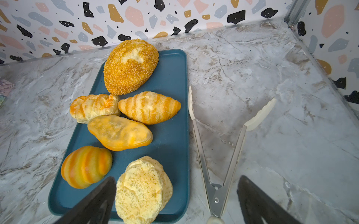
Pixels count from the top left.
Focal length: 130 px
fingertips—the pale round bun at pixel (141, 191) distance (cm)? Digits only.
11.2
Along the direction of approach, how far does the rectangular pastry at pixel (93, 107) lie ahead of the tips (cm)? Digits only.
18.4
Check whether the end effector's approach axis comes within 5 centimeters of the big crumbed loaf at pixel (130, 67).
No
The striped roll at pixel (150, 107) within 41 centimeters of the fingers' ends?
Yes
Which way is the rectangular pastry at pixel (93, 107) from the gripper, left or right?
left
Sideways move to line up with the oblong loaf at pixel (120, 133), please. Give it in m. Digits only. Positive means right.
-0.104
